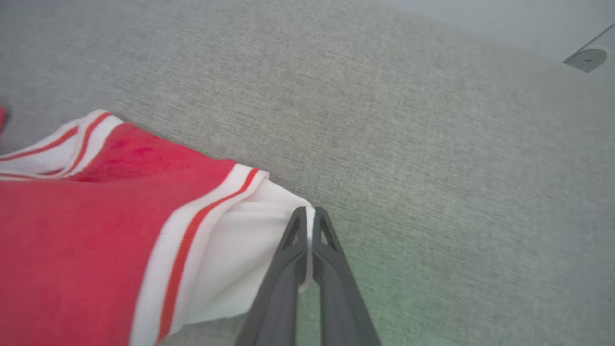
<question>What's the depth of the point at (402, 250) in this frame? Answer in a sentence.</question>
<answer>I'd say 12.0 cm.</answer>
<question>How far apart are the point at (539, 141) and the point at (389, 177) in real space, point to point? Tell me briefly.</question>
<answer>Best guess: 11.1 cm.</answer>
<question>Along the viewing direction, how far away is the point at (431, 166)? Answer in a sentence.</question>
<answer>Its depth is about 13.6 cm.</answer>
